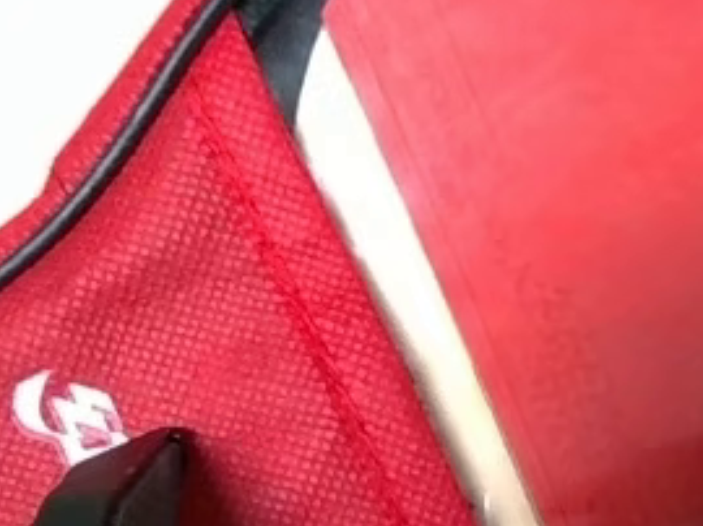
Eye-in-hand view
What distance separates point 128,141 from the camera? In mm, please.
142 mm
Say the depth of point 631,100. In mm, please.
140 mm
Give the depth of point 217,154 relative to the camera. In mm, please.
142 mm
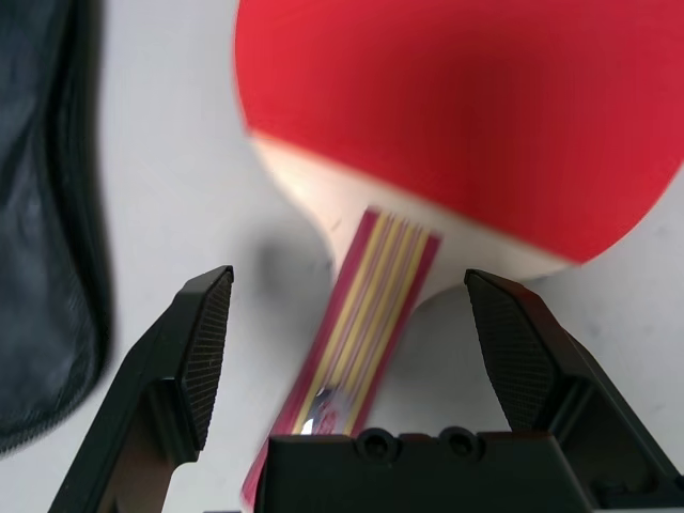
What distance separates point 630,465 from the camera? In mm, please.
71 mm
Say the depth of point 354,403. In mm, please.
170 mm
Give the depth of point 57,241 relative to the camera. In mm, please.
161 mm
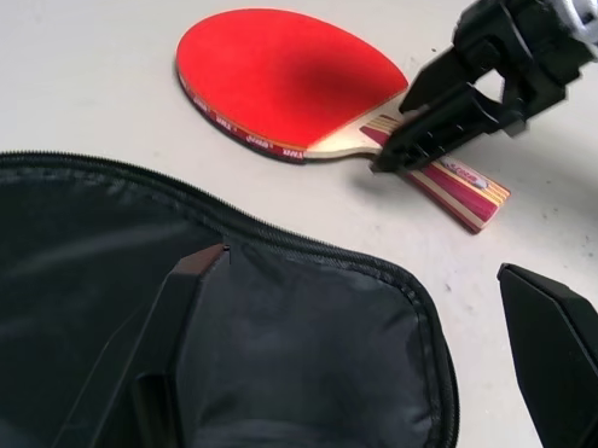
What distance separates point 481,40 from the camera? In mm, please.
242 mm
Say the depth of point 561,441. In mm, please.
88 mm
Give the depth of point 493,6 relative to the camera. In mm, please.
235 mm
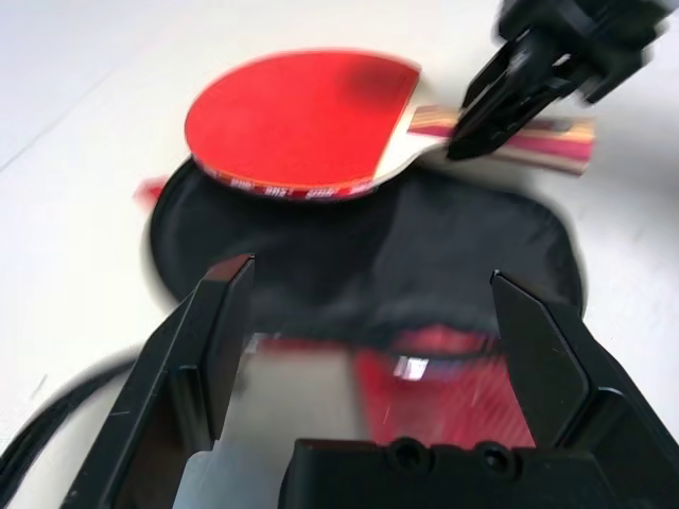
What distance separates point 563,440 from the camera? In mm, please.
87 mm
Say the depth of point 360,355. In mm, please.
245 mm
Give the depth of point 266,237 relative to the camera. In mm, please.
291 mm
